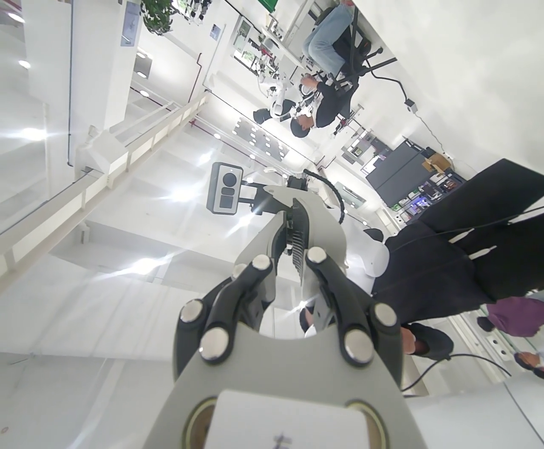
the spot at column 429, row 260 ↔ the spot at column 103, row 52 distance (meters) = 5.3
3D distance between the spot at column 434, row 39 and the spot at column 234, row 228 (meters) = 6.0
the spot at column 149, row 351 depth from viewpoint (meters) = 4.0
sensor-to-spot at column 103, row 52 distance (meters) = 3.2
